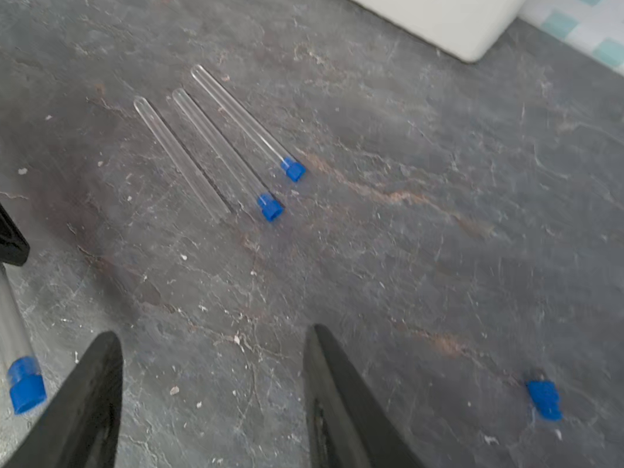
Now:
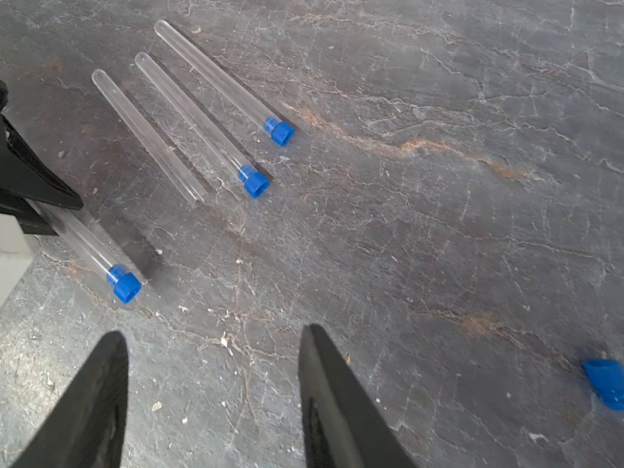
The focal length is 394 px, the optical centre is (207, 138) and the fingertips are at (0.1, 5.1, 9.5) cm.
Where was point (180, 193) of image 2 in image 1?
[205, 210]
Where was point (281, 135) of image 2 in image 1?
[295, 173]
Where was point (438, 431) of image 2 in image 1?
[413, 430]
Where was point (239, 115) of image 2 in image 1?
[259, 152]
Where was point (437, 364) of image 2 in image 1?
[413, 374]
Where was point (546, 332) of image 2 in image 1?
[499, 356]
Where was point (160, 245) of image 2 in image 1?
[185, 252]
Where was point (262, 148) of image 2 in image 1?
[276, 182]
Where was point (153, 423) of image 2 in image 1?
[170, 404]
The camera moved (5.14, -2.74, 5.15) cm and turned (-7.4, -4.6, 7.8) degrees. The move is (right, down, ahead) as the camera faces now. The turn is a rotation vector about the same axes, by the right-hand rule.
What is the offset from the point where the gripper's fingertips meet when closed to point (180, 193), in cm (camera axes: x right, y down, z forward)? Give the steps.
In image 1: (205, 210)
Lens distortion: small
Without the rotation = (205, 210) rotated by (7.4, 4.6, -7.8) degrees = (243, 156)
Disparity in x = 243 - 180 = 63 px
Pixels from centre = 243 - 207 = 36 px
Depth = (focal length × move right - pixels from centre × move ahead) / disparity = (394 × 5.14 - 36 × 5.15) / 63 = (2025.16 - 185.4) / 63 = 1839.76 / 63 = 29.2 cm
Right of the camera ≈ -2.0 cm
Down from the camera ≈ 3.8 cm
From the fingertips = (right, down, depth) - fingertips = (-2.0, 3.8, 29.2) - (0.1, 5.1, 9.5) = (-2.1, -1.3, 19.7) cm
Would closing now pinch that exact spot? no
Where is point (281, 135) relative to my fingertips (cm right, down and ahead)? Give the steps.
In image 1: (295, 173)
Lens distortion: small
Without the rotation = (295, 173) rotated by (7.4, 4.6, -7.8) degrees = (329, 108)
Disparity in x = 329 - 281 = 48 px
Pixels from centre = 329 - 207 = 122 px
Depth = (focal length × move right - pixels from centre × move ahead) / disparity = (394 × 5.14 - 122 × 5.15) / 48 = (2025.16 - 628.3) / 48 = 1396.86 / 48 = 29.1 cm
Right of the camera = (x - centre x) × depth / focal length = (281 - 207) × 29.1 / 394 = 5.5 cm
Down from the camera = (y - centre y) × depth / focal length = (135 - 138) × 29.1 / 394 = -0.2 cm
From the fingertips = (right, down, depth) - fingertips = (5.5, -0.2, 29.1) - (0.1, 5.1, 9.5) = (5.4, -5.3, 19.6) cm
Would closing now pinch that exact spot? no
